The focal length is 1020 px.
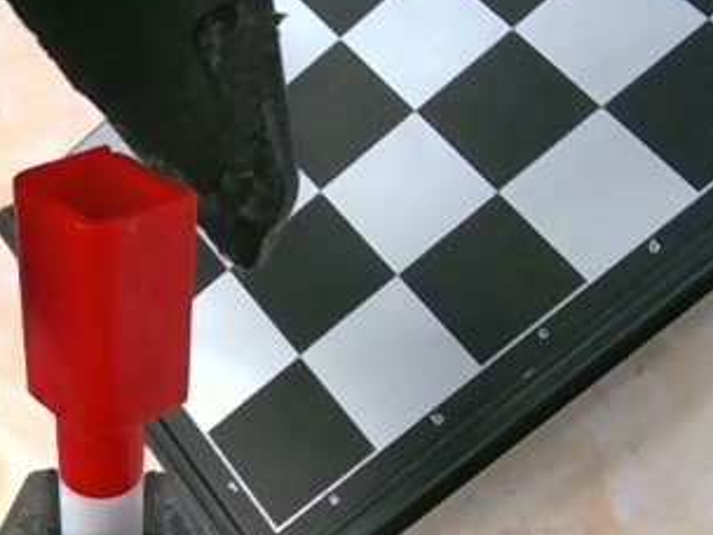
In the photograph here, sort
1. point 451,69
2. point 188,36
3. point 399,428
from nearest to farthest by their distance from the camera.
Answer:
point 188,36, point 399,428, point 451,69

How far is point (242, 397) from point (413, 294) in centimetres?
5.6

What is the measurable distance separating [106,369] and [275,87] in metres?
0.03

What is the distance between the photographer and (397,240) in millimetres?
299

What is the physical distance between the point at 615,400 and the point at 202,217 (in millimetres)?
227

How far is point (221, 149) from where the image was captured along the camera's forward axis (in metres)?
0.10

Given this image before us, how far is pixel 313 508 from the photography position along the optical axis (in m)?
0.28

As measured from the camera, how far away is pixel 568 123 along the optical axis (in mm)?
301

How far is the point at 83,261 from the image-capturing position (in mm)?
85

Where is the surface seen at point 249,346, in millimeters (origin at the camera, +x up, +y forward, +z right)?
(-23, 297, -32)

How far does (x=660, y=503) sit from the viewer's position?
0.991ft

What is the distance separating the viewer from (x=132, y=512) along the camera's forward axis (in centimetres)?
10.2

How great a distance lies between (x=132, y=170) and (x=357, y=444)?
0.659 ft

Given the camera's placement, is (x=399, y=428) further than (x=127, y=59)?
Yes

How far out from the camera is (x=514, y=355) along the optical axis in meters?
0.28

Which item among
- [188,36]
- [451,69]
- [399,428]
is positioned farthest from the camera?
[451,69]

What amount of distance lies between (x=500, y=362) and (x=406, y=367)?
0.97 inches

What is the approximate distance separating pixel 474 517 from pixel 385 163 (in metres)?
0.11

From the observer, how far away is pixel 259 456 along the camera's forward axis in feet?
0.94

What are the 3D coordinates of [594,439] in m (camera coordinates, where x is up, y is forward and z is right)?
(-0.051, 0.311, 0.067)

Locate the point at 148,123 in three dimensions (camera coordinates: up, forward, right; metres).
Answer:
(0.016, 0.110, -0.023)

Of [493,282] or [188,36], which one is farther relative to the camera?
[493,282]
